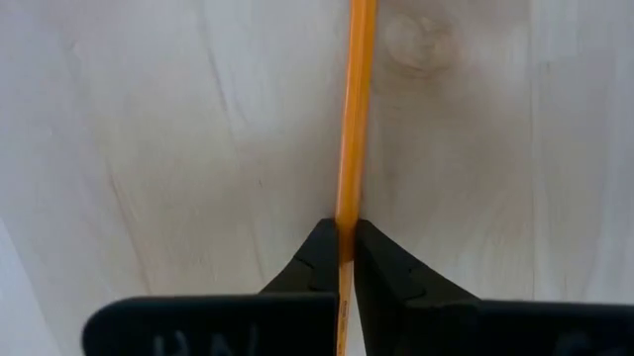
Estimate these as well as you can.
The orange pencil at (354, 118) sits 96 mm from the camera.
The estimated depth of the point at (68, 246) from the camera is 114 mm.
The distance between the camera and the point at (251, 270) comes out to 111 mm.
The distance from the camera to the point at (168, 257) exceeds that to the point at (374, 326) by 36 mm.
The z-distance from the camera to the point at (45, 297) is 120 mm.
